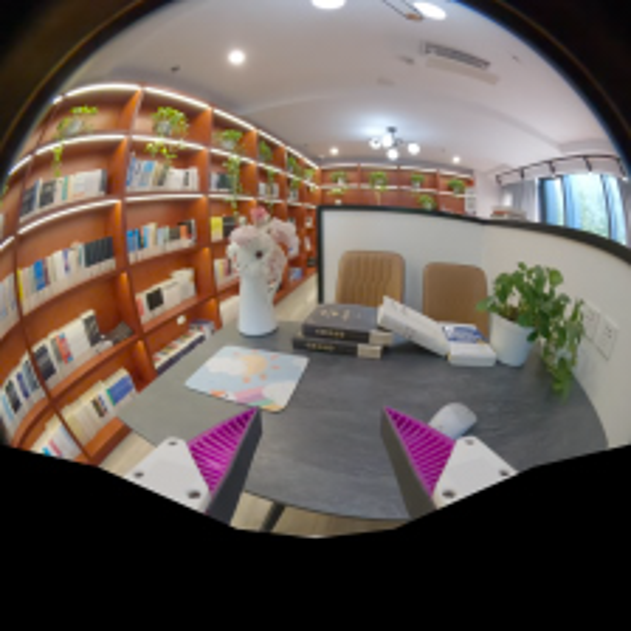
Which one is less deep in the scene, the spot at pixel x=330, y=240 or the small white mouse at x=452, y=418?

the small white mouse at x=452, y=418

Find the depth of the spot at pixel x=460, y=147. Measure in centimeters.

241 centimeters

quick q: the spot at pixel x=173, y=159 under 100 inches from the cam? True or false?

true

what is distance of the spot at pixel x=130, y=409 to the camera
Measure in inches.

15 inches

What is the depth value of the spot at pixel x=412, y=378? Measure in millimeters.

516 millimeters

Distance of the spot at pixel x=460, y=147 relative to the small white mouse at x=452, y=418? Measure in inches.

148 inches

